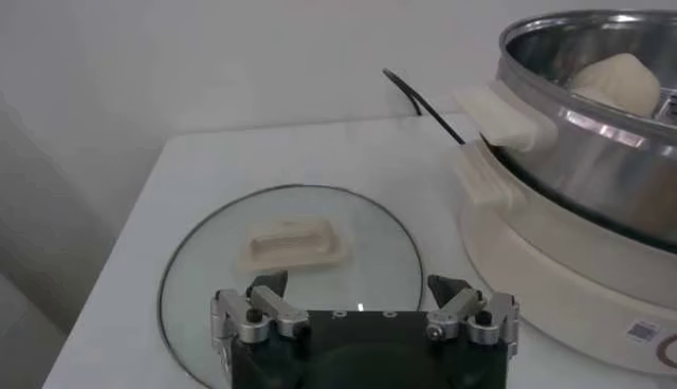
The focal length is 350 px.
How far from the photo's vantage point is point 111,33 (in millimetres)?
490

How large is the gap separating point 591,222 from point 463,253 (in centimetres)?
17.7

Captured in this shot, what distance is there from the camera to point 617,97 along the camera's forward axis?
31.3 centimetres

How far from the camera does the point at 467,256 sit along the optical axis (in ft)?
1.287

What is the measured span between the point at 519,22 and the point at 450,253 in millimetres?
243

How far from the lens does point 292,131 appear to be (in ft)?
1.945

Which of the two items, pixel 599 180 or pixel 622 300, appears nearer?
pixel 599 180

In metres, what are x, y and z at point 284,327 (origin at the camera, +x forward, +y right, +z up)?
(0.150, -0.024, -0.057)

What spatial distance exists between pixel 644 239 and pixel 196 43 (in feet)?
1.844

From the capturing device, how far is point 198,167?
0.522m

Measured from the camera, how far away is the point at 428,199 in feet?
1.521

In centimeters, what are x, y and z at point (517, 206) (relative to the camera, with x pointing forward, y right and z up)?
(26.8, 13.7, -0.8)

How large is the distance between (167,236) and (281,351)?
336mm

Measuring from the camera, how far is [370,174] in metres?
0.504

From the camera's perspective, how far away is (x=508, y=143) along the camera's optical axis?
0.225 m

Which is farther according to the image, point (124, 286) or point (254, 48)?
point (254, 48)

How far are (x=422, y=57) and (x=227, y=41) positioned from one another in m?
0.309

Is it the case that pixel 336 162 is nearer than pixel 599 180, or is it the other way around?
pixel 599 180

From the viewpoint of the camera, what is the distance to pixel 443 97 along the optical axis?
24.67 inches

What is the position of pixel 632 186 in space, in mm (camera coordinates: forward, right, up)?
(205, 174, 6)

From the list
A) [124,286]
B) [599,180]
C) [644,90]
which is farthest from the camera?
[124,286]

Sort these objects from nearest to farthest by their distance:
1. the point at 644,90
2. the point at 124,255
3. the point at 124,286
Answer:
the point at 644,90 < the point at 124,286 < the point at 124,255
